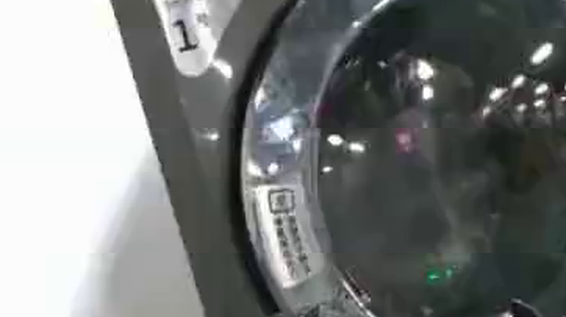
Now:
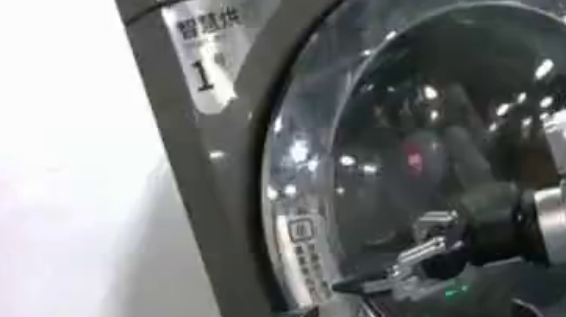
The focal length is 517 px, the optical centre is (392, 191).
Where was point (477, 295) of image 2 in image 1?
[463, 281]
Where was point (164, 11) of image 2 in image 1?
out of view
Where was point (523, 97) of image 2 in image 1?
[518, 81]
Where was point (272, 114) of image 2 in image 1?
[255, 81]
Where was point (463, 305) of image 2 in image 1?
[447, 289]
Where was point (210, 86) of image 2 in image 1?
[192, 47]
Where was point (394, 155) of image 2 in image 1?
[383, 134]
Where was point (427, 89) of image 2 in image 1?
[422, 67]
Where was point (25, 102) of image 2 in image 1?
[11, 64]
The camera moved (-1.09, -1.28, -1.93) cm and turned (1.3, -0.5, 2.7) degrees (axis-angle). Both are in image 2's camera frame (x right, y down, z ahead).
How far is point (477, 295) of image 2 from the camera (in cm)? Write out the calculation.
Match in image 1: (463, 281)
Lens distortion: small
Corrected for the turn = (463, 281) rotated by (-1.3, 0.5, -2.7) degrees = (472, 290)
Disparity in x = 472 − 477 = -5 px, too small to triangulate
Depth by eye ≈ 60.1 cm
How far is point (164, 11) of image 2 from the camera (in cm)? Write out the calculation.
Match in image 1: out of view, so can't triangulate
Depth by eye ≈ 52.0 cm
